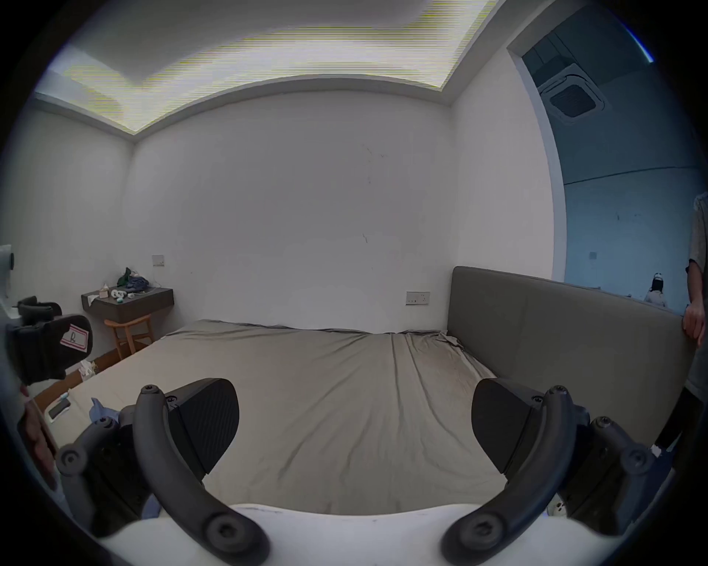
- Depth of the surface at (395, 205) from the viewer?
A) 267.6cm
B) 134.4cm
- B
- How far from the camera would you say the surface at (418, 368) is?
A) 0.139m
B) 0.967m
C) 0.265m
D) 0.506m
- B
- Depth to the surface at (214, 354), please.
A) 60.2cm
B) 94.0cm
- B
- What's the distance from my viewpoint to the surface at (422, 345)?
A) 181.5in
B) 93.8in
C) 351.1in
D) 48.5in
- D
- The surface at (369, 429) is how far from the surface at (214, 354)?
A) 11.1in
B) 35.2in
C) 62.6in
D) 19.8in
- B
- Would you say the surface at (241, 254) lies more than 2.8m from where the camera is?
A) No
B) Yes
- A
